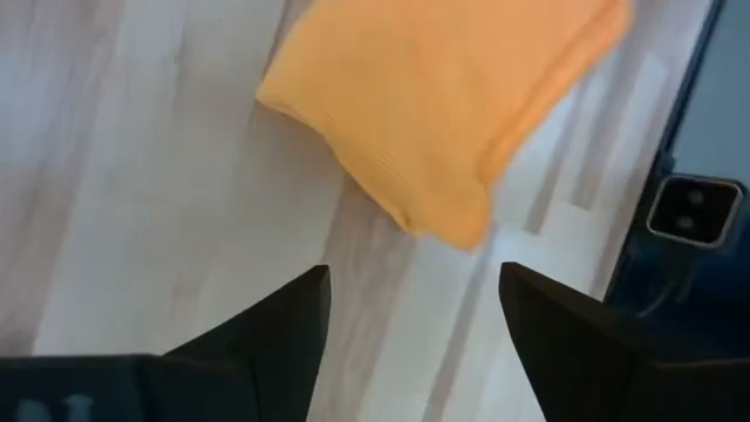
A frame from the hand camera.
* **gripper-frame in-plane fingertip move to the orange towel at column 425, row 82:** 0.4 inches to the right and 2.1 inches up
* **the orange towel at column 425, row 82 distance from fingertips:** 3.5 inches
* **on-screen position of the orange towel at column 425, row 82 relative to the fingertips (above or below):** above
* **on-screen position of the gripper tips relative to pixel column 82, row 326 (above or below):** above
